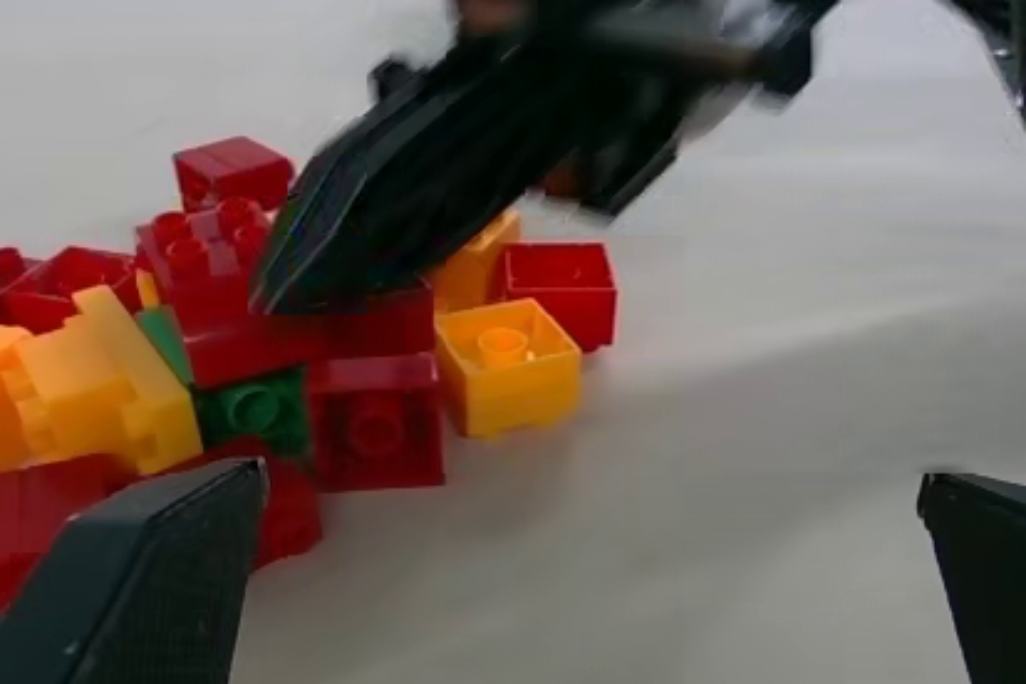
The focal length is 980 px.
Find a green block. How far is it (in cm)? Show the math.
Pixel: (263, 407)
Edge pixels: (202, 423), (303, 410)
Apparent size = sqrt((303 - 202)^2 + (423 - 410)^2) = 102 px
True size: about 2.3 cm
Distance from the camera = focal length * true size / apparent size = 980 * 2.3 / 102 = 22.1 cm
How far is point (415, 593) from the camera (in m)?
0.21
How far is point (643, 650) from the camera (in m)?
0.20
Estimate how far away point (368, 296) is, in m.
0.21
